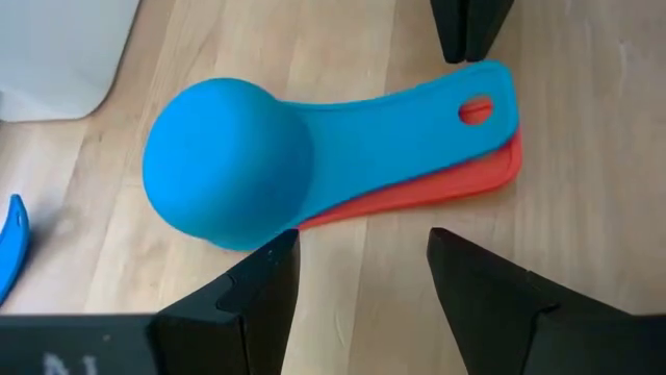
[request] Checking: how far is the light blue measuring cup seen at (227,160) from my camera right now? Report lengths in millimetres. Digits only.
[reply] 114
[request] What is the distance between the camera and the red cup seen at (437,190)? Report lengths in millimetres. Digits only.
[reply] 115
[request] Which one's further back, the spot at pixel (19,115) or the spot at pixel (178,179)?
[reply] spot at pixel (19,115)
